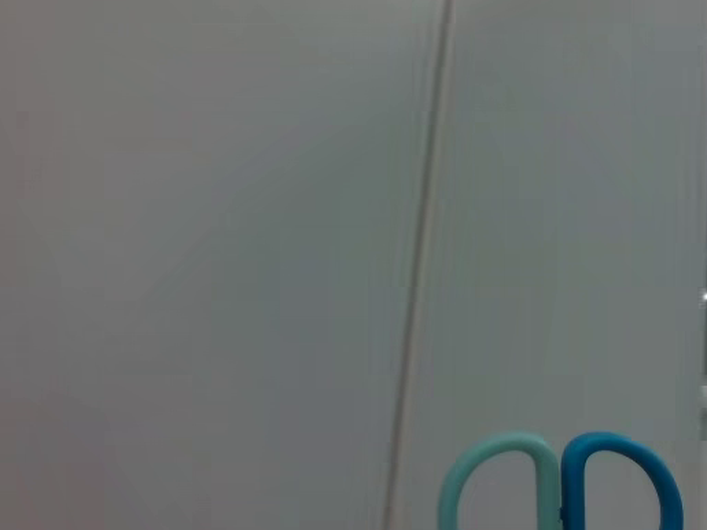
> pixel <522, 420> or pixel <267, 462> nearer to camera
pixel <267, 462>
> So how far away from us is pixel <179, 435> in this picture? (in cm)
37.4cm
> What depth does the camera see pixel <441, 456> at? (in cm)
49.7cm
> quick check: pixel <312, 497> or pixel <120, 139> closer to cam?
pixel <120, 139>
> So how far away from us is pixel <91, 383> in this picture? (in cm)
34.7cm
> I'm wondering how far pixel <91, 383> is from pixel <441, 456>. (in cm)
22.9cm
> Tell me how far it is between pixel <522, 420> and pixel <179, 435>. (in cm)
26.5cm
